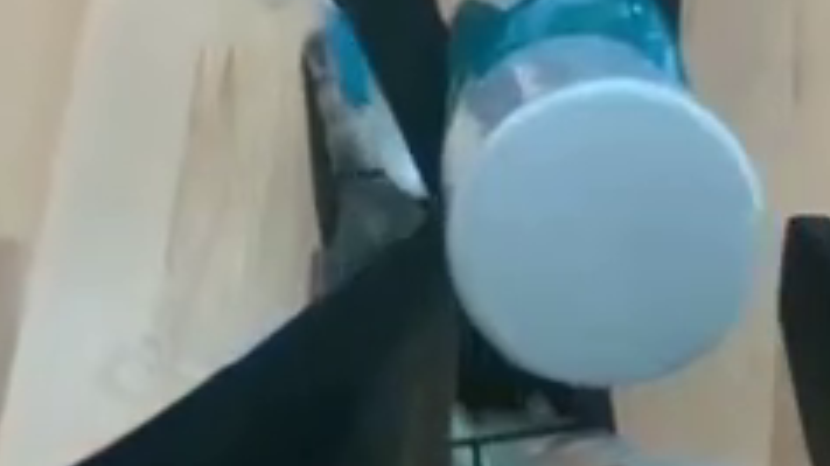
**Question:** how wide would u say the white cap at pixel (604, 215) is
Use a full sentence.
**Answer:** The breadth of the white cap at pixel (604, 215) is about 2.4cm.

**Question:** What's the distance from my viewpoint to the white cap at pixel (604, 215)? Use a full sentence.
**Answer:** The image puts the white cap at pixel (604, 215) at a depth of 8.9cm.

